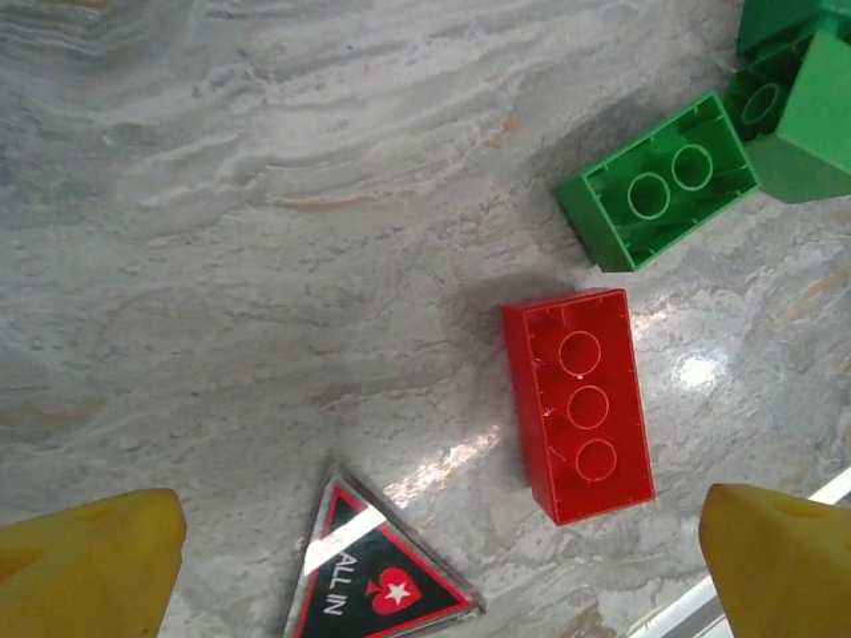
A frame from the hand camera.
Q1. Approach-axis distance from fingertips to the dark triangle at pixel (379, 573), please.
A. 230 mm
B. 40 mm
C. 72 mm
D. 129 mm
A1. B

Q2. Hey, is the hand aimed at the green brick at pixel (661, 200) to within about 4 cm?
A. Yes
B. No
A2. B

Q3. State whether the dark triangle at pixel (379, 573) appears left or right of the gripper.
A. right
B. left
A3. B

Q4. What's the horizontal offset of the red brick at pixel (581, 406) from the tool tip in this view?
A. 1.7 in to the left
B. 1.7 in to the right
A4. B

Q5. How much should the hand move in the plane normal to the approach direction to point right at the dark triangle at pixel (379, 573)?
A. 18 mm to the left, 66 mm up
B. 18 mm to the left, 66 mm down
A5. B

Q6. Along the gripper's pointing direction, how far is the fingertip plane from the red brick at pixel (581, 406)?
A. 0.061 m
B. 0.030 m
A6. A

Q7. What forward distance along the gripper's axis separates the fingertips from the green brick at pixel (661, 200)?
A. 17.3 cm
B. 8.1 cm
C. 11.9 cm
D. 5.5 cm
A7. B

